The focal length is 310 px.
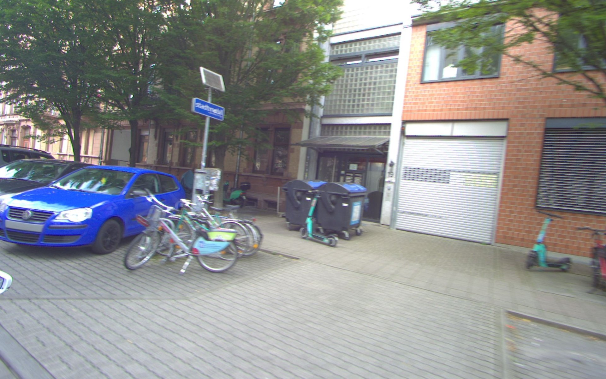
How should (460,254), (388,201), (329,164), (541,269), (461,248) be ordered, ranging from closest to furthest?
1. (541,269)
2. (460,254)
3. (461,248)
4. (388,201)
5. (329,164)

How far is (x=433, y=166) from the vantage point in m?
10.7

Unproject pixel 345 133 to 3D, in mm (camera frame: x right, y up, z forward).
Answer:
(1656, 2524, 12669)

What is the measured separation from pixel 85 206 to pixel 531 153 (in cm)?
1099

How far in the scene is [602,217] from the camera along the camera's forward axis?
823cm

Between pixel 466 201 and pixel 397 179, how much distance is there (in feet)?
7.69

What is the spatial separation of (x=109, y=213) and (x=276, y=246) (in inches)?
128

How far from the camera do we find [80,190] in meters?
5.42

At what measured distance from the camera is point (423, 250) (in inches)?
309

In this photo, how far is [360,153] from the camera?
478 inches

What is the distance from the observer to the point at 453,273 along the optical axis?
600 cm

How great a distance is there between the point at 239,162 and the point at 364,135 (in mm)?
6161

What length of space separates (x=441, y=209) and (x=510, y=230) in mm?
1998

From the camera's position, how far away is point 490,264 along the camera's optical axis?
7083 millimetres

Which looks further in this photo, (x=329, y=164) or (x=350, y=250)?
(x=329, y=164)

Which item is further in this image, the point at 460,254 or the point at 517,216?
the point at 517,216

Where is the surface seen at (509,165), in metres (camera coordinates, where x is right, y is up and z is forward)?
(6.15, 0.94, 9.33)

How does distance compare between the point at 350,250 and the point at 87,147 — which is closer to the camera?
the point at 350,250

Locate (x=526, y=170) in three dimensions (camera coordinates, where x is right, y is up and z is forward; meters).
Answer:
(6.49, 0.79, 9.11)

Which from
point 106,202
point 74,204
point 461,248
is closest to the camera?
point 74,204

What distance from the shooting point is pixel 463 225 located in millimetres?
10099

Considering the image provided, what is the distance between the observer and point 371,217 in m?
13.7

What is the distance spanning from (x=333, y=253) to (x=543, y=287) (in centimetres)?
382
